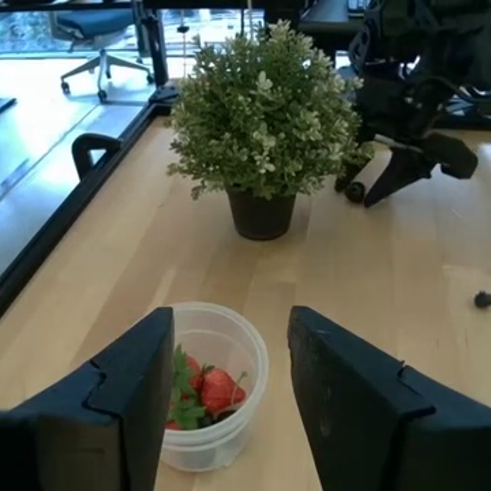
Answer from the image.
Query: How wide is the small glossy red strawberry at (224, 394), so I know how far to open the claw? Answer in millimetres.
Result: 28 millimetres
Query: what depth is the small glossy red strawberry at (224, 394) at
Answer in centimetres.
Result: 33.3 centimetres
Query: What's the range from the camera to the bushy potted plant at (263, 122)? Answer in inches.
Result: 14.6 inches
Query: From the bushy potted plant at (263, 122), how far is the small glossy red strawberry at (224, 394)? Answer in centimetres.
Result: 22.3 centimetres
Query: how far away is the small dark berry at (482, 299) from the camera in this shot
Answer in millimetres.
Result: 406 millimetres
